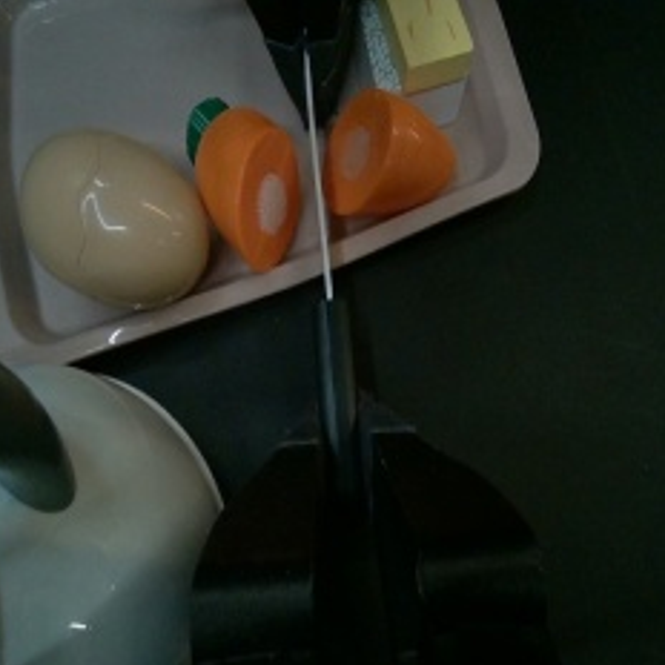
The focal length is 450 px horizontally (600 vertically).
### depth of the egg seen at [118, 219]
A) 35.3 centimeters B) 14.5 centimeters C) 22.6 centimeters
B

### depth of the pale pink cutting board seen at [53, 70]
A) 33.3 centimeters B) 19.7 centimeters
B

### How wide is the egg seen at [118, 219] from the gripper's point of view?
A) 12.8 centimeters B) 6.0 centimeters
B

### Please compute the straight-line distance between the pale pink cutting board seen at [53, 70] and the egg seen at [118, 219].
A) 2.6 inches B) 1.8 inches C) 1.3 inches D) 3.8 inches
D

